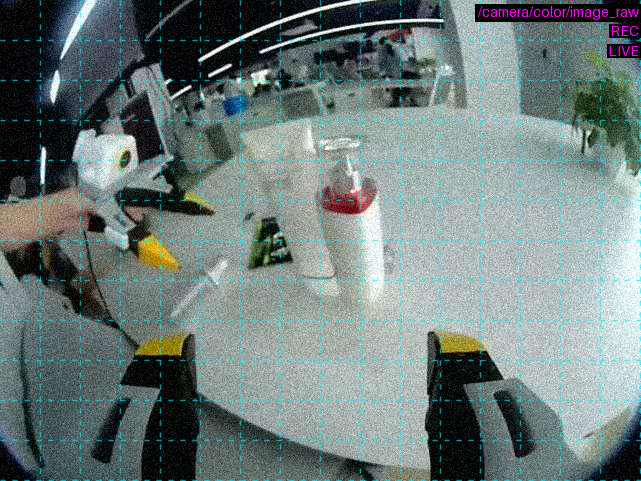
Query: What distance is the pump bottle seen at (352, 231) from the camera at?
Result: The camera is 18.2 centimetres from the pump bottle seen at (352, 231).
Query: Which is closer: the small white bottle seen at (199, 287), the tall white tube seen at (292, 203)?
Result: The tall white tube is closer to the camera.
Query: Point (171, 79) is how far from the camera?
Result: Looks like 358.3 centimetres.
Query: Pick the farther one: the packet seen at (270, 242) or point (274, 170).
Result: The packet seen at (270, 242) is farther.
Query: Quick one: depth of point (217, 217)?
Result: It's 48.9 centimetres away.
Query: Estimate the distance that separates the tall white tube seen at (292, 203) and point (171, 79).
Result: Roughly 583.0 centimetres.
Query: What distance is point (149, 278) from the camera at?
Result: Approximately 37.4 centimetres.
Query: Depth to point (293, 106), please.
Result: 188.5 centimetres from the camera.
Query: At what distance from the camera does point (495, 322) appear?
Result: That's 18.5 centimetres.
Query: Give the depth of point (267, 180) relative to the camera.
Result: Close to 19.0 centimetres.
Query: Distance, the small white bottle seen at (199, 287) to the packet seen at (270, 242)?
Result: About 13.1 centimetres.
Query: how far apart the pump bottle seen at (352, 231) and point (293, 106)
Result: My estimate is 209.2 centimetres.
